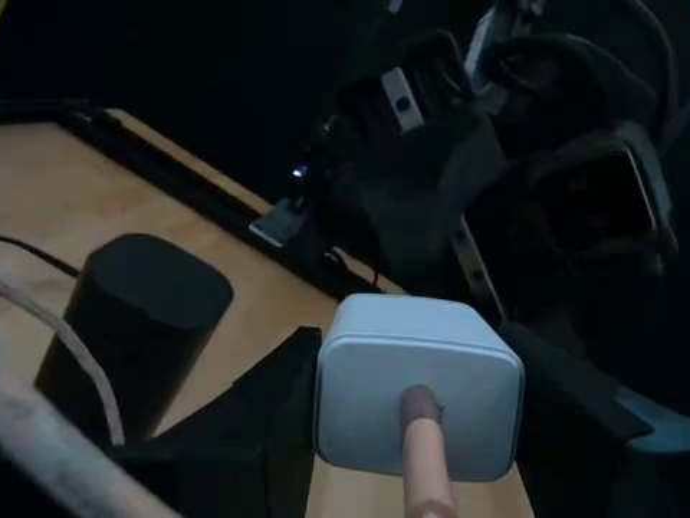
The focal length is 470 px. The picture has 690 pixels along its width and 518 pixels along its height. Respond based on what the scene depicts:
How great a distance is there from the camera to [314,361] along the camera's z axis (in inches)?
3.43

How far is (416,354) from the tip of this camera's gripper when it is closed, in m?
0.026

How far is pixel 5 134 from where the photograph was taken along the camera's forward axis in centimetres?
52.4

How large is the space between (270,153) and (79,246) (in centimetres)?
70.9

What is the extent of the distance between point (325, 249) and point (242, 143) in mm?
580

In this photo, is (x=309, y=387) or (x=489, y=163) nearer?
(x=309, y=387)

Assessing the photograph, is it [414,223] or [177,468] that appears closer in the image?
[177,468]

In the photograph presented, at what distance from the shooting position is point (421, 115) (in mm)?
183

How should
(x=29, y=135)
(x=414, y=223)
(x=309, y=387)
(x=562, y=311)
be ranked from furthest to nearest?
(x=29, y=135)
(x=562, y=311)
(x=414, y=223)
(x=309, y=387)

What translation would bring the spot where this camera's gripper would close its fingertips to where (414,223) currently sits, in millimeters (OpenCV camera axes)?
(10, -32, 49)

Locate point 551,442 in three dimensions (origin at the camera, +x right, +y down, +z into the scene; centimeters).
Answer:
(3.4, 3.0, 7.5)

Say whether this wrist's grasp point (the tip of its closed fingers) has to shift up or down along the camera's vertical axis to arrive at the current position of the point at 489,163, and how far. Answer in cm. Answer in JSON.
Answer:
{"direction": "up", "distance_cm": 5.7}

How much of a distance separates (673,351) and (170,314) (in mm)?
784

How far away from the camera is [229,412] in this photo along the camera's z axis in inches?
2.60

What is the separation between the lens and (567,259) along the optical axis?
0.207 metres

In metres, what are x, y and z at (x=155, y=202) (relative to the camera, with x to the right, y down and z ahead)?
(-0.235, -0.071, 0.587)

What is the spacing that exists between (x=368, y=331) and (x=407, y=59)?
132mm

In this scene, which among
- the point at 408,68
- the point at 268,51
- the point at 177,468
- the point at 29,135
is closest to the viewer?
the point at 177,468

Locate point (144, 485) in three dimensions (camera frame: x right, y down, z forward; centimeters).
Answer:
(-1.5, 1.7, 3.6)

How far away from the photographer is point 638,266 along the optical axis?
19.5cm

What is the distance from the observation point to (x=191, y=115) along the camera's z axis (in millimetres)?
1135

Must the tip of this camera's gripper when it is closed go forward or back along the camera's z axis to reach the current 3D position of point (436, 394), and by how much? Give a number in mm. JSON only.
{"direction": "back", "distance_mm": 25}

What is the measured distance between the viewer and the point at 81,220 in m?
0.468

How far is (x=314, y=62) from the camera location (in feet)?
3.414

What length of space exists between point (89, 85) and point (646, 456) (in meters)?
1.410

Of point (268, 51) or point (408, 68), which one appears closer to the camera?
point (408, 68)

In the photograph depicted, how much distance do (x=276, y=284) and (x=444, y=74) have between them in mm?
431
